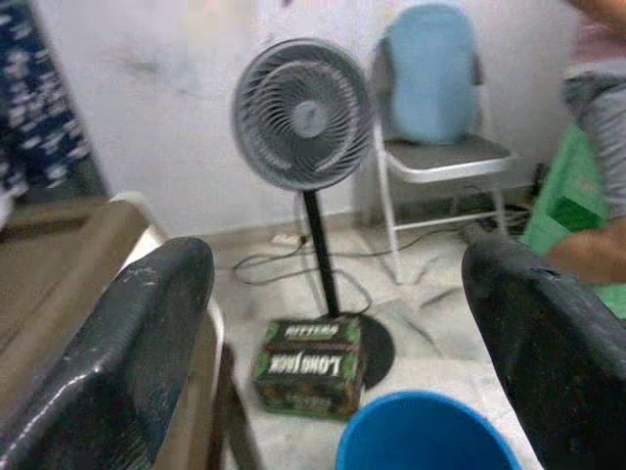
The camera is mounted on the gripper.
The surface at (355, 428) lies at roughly six hundred seventy-one millimetres from the camera.
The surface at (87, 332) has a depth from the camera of sixty millimetres.
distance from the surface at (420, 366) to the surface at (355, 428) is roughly four hundred twenty-three millimetres
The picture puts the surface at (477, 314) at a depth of ninety-four millimetres.
